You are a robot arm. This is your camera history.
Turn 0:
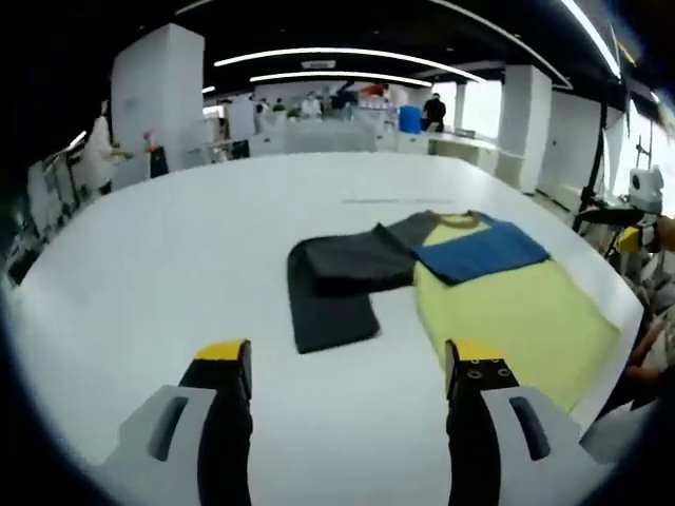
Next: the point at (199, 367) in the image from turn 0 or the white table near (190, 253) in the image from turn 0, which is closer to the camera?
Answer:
point at (199, 367) in the image from turn 0
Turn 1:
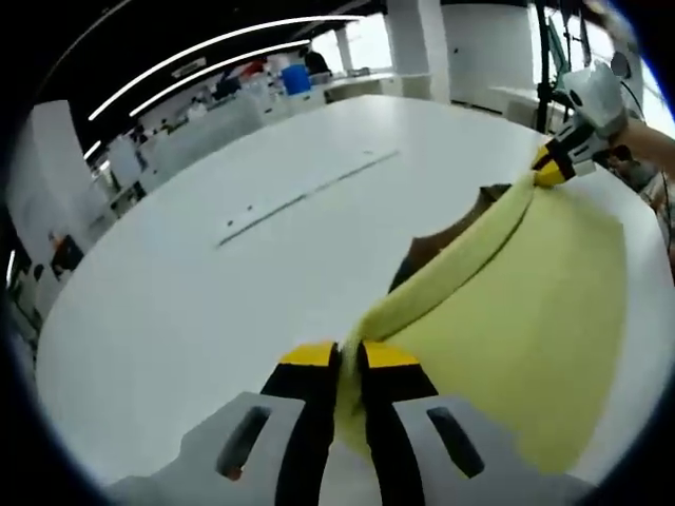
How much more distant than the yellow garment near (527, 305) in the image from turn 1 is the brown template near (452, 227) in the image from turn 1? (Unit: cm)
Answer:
6.7
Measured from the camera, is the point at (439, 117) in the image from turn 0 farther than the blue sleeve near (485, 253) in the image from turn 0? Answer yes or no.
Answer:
Yes
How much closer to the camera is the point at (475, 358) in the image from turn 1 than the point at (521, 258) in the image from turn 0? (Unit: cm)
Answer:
20.8
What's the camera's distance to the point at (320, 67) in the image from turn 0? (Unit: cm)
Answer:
432.2
